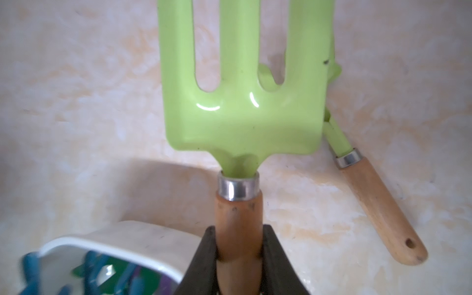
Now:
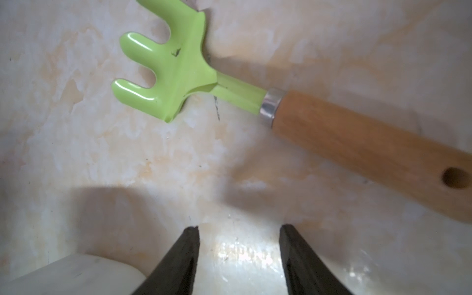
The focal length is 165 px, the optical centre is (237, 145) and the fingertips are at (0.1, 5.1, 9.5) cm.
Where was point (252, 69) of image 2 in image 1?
[344, 112]
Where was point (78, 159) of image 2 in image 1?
[151, 133]
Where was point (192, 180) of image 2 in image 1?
[277, 175]
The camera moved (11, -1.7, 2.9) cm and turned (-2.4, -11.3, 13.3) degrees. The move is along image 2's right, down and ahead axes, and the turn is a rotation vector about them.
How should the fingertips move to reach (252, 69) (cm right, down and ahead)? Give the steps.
Same point in image 1: (344, 112)
Lens distortion: small
Without the rotation = (344, 112) rotated by (2.4, 11.3, -13.3) degrees = (385, 66)
Parallax in x = 385 - 252 = 133 px
Pixels from centre = 385 - 237 = 148 px
Depth = (focal length * move right - pixels from centre * move ahead) / parallax = (165 * 11 - 148 * 2.9) / 133 = (1815 - 429.2) / 133 = 1385.8 / 133 = 10.4 cm
Right of the camera ~ 0.9 cm
Down from the camera ~ -4.5 cm
From the fingertips = (right, down, depth) - fingertips = (0.9, -4.5, 10.4) - (0.1, 5.1, 9.5) = (0.8, -9.6, 0.9) cm
Is that point where the fingertips would close? no
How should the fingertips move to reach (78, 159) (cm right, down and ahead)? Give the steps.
Same point in image 1: (151, 133)
Lens distortion: small
Without the rotation = (151, 133) rotated by (2.4, 11.3, -13.3) degrees = (187, 142)
Parallax in x = 187 - 78 = 109 px
Pixels from centre = 187 - 237 = -50 px
Depth = (focal length * move right - pixels from centre * move ahead) / parallax = (165 * 11 - (-50) * 2.9) / 109 = (1815 - (-145)) / 109 = 1960 / 109 = 18.0 cm
Right of the camera = (x - centre x) * depth / focal length = (78 - 237) * 18.0 / 165 = -17.3 cm
Down from the camera = (y - centre y) * depth / focal length = (159 - 145) * 18.0 / 165 = 1.5 cm
From the fingertips = (right, down, depth) - fingertips = (-17.3, 1.5, 18.0) - (0.1, 5.1, 9.5) = (-17.4, -3.6, 8.5) cm
Is that point where the fingertips would close? no
